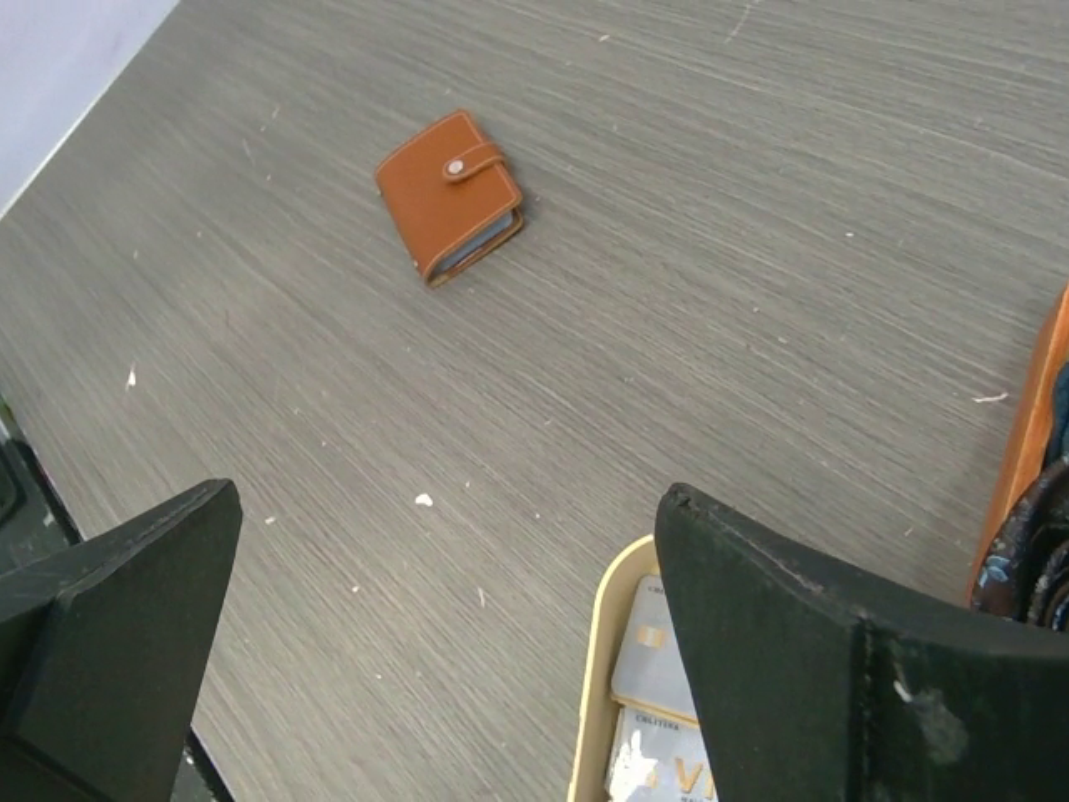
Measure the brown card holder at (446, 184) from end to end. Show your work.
True size ≈ 7.8 cm
Endpoints: (398, 230), (503, 160)
Size in pixels = √((503 - 398)² + (230 - 160)²) = 126 px
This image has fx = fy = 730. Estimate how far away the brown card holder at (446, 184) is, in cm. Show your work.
Distance = focal length · true size / size in pixels = 730 · 7.8 / 126 = 45.2 cm
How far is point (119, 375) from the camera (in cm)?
55.7
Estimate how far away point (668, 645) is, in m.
0.312
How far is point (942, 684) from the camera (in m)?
0.062
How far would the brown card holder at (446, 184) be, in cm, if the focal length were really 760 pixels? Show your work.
Distance = focal length · true size / size in pixels = 760 · 7.8 / 126 = 47.0 cm
